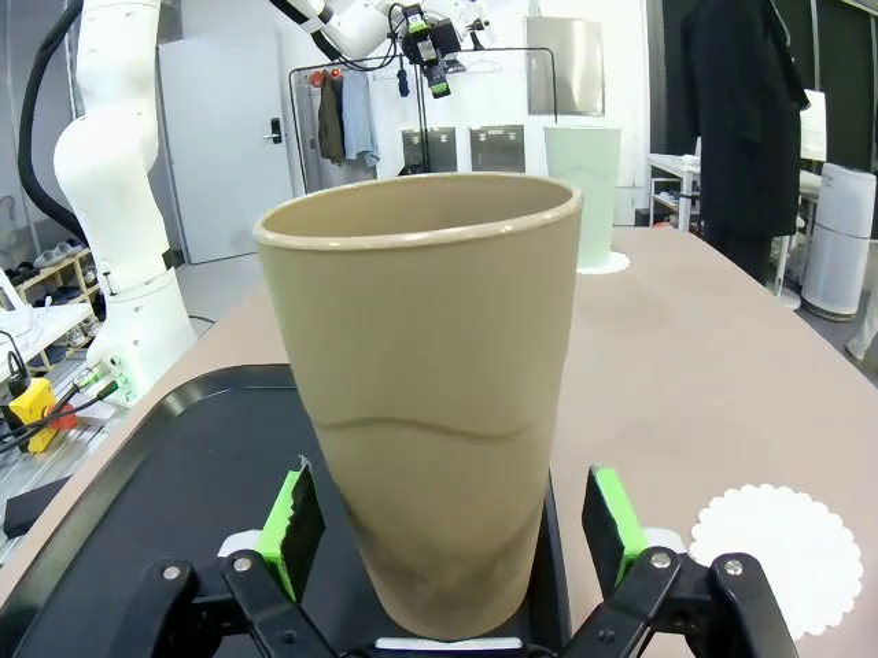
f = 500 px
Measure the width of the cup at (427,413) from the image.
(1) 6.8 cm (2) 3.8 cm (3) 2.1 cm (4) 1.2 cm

1

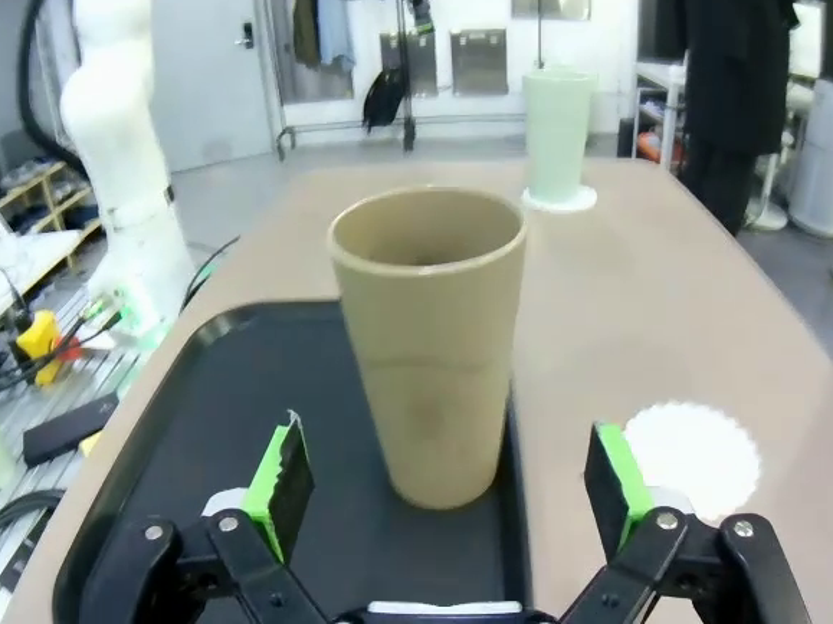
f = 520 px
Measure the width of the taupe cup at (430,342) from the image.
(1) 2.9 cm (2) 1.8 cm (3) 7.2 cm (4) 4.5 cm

3

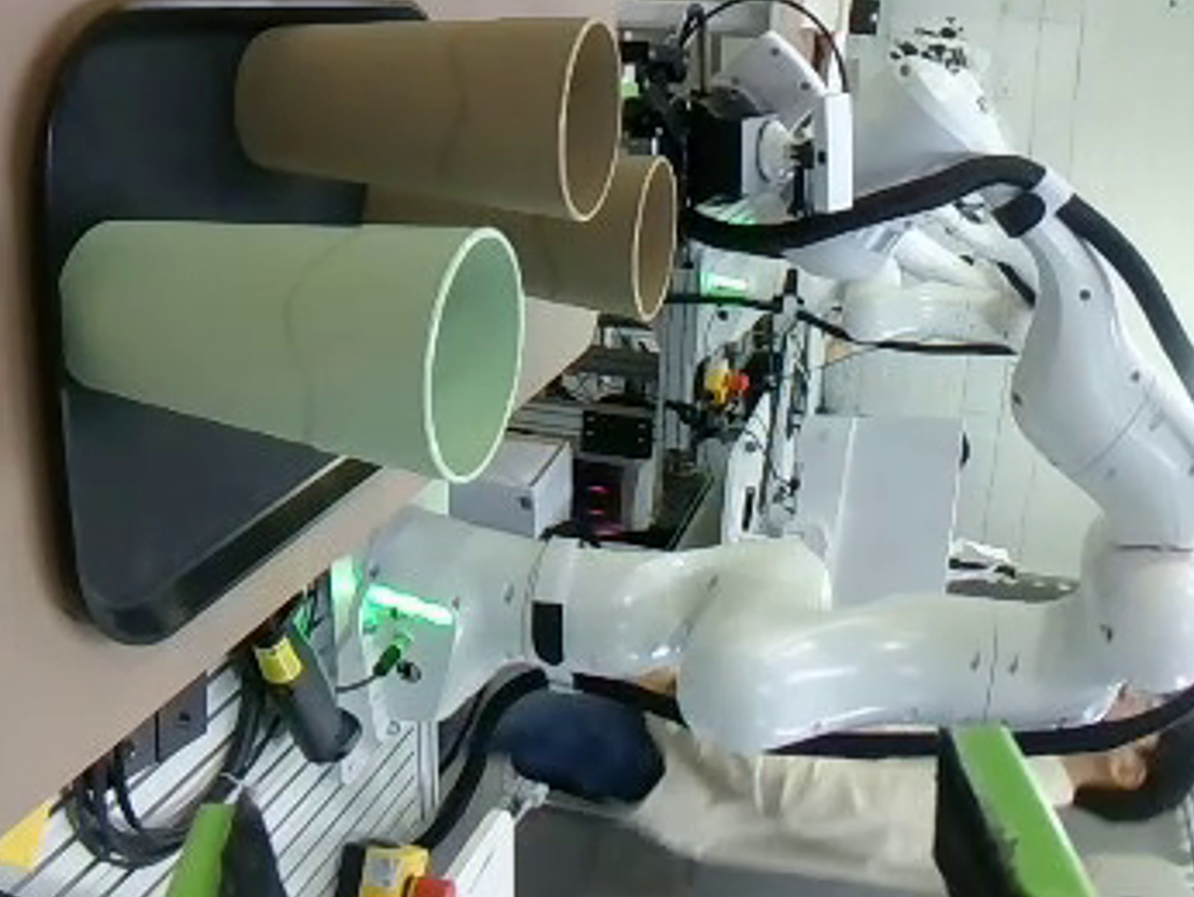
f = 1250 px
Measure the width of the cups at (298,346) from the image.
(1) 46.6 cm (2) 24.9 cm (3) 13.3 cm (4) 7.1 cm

4

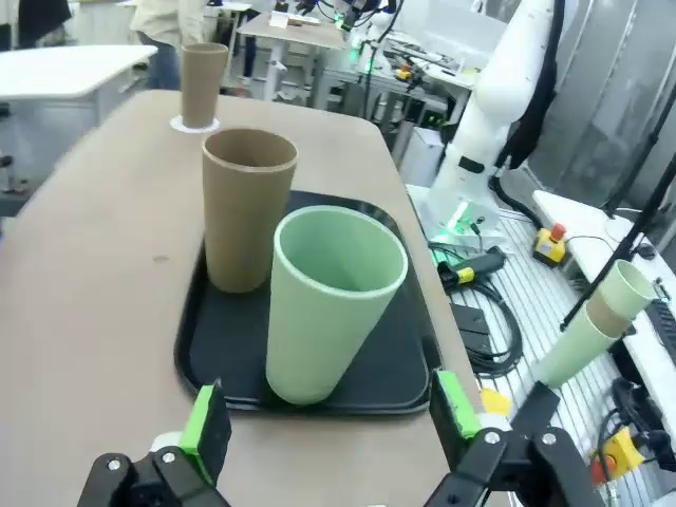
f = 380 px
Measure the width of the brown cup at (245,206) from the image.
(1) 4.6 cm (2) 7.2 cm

2

